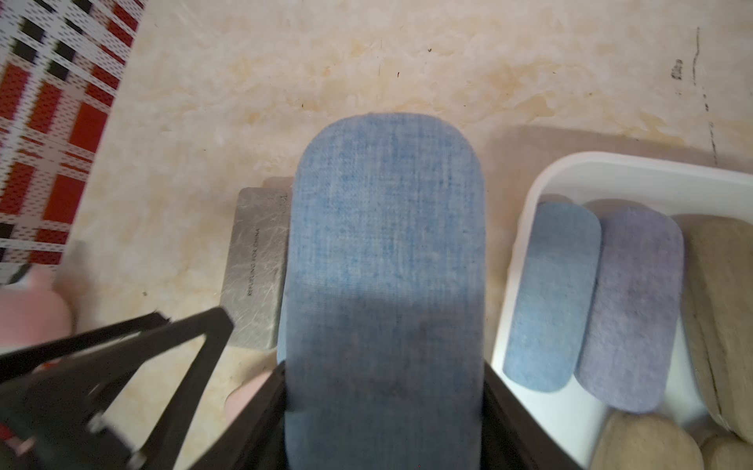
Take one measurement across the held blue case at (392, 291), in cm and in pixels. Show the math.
Actual size ≈ 6.1 cm
Edge pixels: (284, 290), (484, 293)
Size in the image = √((484 − 284)² + (293 − 290)²) = 200 px
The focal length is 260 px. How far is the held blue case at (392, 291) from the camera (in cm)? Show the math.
Distance = focal length × actual size / size in the image = 260 × 6.1 / 200 = 7.9 cm
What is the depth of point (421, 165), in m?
0.081
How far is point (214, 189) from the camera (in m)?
0.352
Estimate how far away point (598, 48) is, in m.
0.304
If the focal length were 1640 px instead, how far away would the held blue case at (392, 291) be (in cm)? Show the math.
Distance = focal length × actual size / size in the image = 1640 × 6.1 / 200 = 50.0 cm
